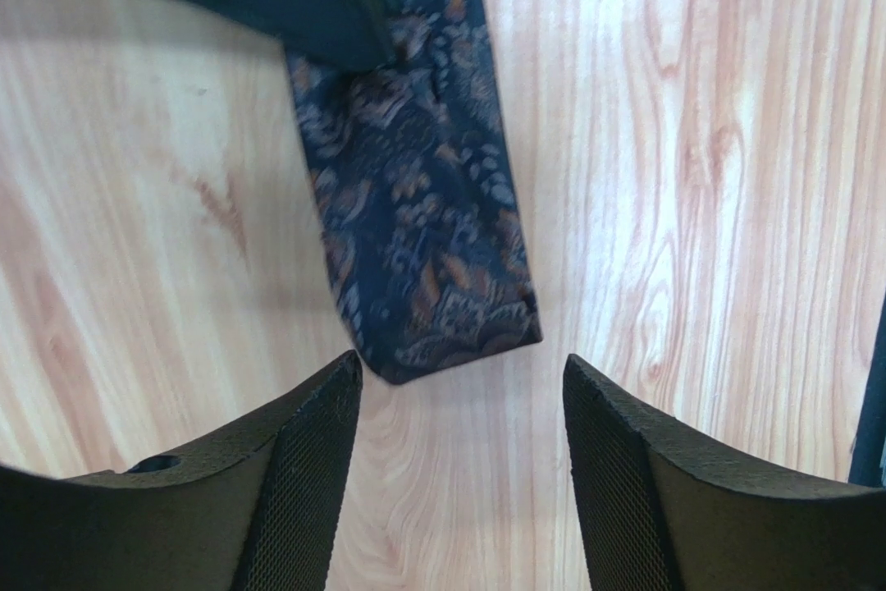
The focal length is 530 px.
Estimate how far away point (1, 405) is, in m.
0.17
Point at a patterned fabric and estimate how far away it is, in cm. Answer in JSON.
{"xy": [399, 124], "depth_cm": 13.1}
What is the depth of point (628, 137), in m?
0.15
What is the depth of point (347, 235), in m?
0.13
